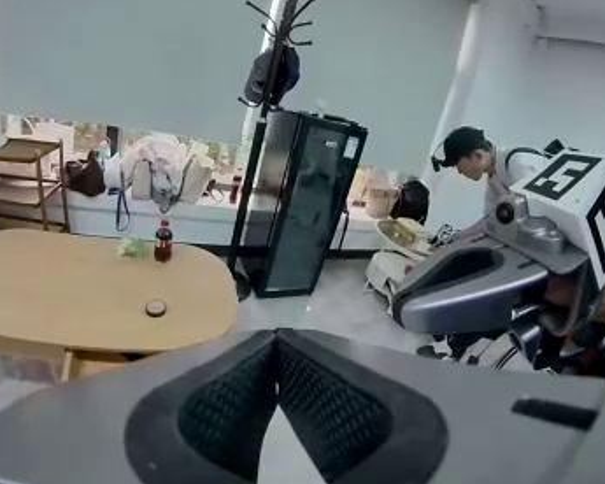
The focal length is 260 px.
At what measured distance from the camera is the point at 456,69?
1975 mm

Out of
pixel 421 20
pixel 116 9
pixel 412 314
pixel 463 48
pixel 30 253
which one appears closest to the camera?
pixel 412 314

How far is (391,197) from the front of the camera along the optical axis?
222.9 cm

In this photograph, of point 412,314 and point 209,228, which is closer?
point 412,314

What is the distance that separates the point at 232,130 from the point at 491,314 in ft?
5.55

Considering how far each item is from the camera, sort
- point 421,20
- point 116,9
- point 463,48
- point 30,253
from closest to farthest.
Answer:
1. point 30,253
2. point 116,9
3. point 421,20
4. point 463,48

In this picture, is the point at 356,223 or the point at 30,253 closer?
the point at 30,253

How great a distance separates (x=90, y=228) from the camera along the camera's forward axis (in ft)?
4.33

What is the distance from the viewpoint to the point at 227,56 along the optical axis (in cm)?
129.6

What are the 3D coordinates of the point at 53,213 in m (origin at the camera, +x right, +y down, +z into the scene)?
(-1.470, -0.112, 1.177)

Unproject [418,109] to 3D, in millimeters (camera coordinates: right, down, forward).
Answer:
(1017, -1086, 2016)

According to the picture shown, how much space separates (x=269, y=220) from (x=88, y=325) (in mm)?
986

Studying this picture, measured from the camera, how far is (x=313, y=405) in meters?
0.09

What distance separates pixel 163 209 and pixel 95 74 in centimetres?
92.0

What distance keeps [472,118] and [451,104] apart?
0.26 meters

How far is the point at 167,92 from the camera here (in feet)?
4.18

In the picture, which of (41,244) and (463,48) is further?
(463,48)

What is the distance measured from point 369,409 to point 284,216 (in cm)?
128.5

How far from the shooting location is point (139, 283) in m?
0.77

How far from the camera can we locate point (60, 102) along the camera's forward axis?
1.04m

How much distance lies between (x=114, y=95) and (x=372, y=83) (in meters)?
1.76

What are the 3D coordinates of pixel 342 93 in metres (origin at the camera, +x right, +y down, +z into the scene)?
(0.305, -1.019, 1.665)

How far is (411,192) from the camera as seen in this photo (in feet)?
7.29
